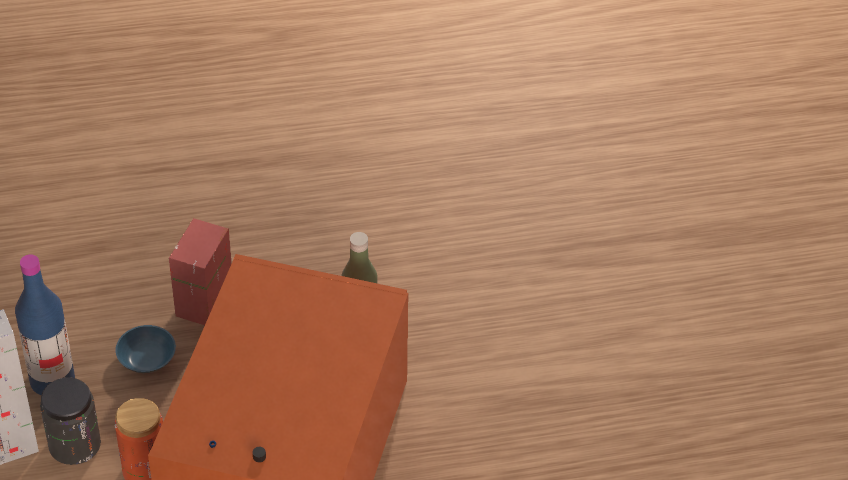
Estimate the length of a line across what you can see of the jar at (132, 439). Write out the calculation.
Actual size ≈ 6.0 cm
Endpoints: (117, 439), (155, 439)
Apparent size = 155 − 117 = 38 px
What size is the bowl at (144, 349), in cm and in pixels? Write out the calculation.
Actual size ≈ 10.0 cm
Endpoints: (116, 349), (175, 349)
Apparent size = 175 − 116 = 59 px
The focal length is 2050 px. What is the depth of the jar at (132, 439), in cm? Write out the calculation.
Distance from the camera = focal length × actual size / apparent size = 2050 × 6.0 / 38 = 323.7 cm
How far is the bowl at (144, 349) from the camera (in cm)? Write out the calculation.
Distance from the camera = focal length × actual size / apparent size = 2050 × 10.0 / 59 = 347.5 cm
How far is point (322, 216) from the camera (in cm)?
371.9
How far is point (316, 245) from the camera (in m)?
3.672
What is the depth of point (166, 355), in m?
3.489
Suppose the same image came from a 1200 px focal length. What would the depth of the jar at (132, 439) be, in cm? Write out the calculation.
Distance from the camera = focal length × actual size / apparent size = 1200 × 6.0 / 38 = 189.5 cm
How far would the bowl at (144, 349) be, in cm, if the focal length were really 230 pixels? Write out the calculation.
Distance from the camera = focal length × actual size / apparent size = 230 × 10.0 / 59 = 39.0 cm
